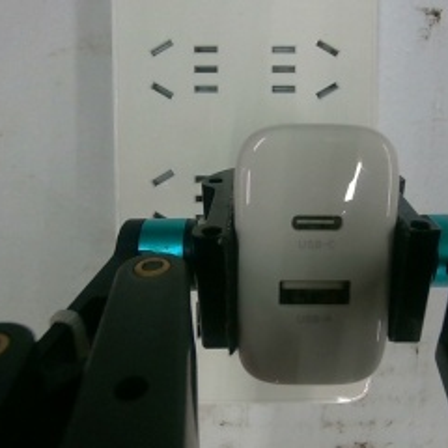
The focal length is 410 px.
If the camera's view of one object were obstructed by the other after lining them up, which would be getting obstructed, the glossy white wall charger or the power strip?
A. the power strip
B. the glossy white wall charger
A

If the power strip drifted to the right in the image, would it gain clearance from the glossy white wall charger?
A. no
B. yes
A

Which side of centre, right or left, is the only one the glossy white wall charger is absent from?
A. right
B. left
B

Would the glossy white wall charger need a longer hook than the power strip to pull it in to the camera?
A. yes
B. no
B

